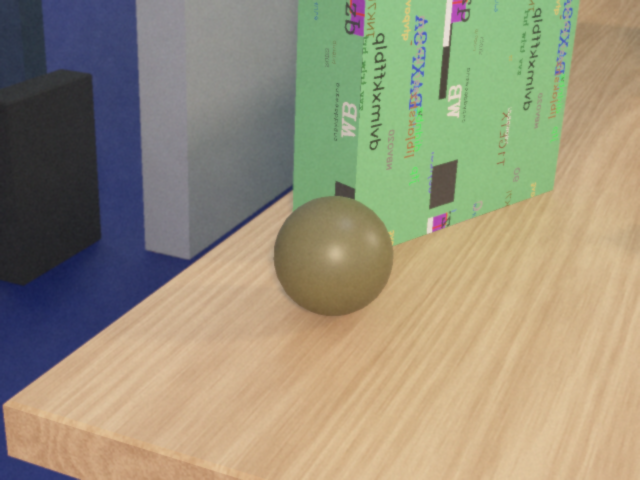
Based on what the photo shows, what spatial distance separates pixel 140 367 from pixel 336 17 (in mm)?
212

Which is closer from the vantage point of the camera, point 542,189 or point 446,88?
point 446,88

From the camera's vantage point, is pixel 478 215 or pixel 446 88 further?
pixel 478 215

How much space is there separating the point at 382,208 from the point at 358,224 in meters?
0.10

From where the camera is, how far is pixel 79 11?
4983 mm

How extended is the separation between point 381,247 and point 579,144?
1.179 feet

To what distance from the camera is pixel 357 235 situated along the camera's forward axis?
474mm

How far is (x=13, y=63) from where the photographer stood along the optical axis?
3.14 m

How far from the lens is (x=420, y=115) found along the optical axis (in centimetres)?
56.5

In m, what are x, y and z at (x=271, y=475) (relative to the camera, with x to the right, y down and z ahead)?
(-0.019, 0.091, 0.383)

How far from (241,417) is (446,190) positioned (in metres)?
0.24

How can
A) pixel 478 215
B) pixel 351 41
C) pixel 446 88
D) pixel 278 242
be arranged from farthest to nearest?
pixel 478 215
pixel 446 88
pixel 351 41
pixel 278 242

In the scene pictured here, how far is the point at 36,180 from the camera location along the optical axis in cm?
214.3

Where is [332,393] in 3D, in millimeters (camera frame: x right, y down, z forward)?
(6, 68, 438)

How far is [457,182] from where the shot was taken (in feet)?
2.00

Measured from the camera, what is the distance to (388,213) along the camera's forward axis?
0.57 m

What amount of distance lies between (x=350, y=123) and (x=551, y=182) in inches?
7.98

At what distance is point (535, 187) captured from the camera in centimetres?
66.9

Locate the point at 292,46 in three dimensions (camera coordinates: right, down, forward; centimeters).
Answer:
(-7.3, -51.5, 263.1)

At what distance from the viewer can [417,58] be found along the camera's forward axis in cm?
54.8

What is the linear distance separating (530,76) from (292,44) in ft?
6.75

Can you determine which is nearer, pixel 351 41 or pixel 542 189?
pixel 351 41

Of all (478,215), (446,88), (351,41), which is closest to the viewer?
(351,41)
